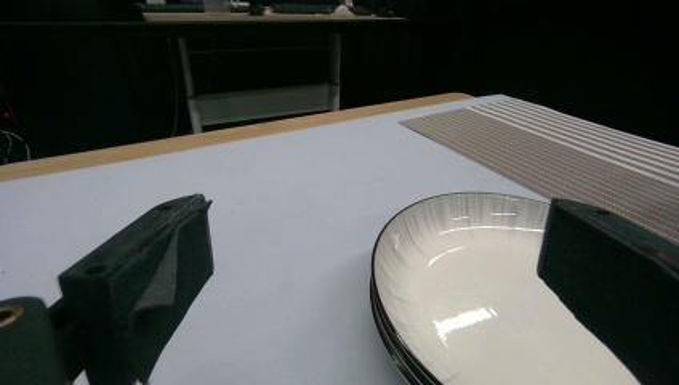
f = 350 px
1. Is it point (437, 145) or point (258, 355) that's farther from the camera?
[a] point (437, 145)
[b] point (258, 355)
a
2. Is point (631, 281) or point (337, 71) the nearer one?
[a] point (337, 71)
[b] point (631, 281)
b
3. How far into the scene is point (82, 228), counting from the camera?
[a] 0.537 metres
[b] 0.080 metres
[c] 0.284 metres
[d] 0.150 metres
c
